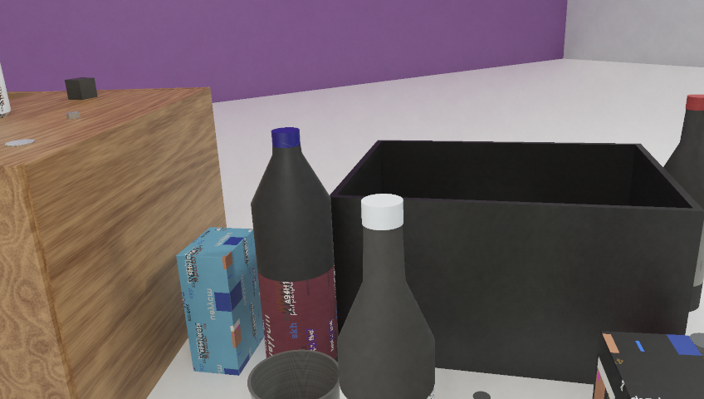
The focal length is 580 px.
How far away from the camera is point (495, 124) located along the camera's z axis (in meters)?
2.11

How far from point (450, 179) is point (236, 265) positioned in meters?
0.40

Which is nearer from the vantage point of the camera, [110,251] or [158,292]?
[110,251]

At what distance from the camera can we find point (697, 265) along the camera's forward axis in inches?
31.66

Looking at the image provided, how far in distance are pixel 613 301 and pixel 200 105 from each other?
0.62m

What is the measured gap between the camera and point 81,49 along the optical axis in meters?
2.51

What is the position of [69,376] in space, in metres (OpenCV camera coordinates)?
(-0.266, 0.166, 0.546)

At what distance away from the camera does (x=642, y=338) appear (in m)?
0.40

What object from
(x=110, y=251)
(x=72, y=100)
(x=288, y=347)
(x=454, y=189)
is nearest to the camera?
(x=110, y=251)

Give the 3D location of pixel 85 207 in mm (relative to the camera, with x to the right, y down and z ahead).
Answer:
(-260, 8, 568)

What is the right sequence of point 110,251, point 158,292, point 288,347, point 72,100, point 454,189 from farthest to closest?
point 454,189 > point 72,100 > point 158,292 > point 288,347 > point 110,251

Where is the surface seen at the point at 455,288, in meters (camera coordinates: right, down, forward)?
(0.122, 0.104, 0.685)

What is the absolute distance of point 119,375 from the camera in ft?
2.07

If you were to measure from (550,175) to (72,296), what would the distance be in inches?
27.06

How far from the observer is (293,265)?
0.62m

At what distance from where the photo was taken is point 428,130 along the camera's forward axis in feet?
6.73

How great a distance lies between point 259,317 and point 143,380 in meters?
0.17

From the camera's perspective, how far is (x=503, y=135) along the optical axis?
1940mm

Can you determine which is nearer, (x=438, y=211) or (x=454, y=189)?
(x=438, y=211)

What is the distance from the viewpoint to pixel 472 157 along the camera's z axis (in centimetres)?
92.4

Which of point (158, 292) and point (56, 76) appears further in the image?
point (56, 76)

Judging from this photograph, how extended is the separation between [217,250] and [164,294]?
109mm

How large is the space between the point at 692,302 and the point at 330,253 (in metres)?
0.55
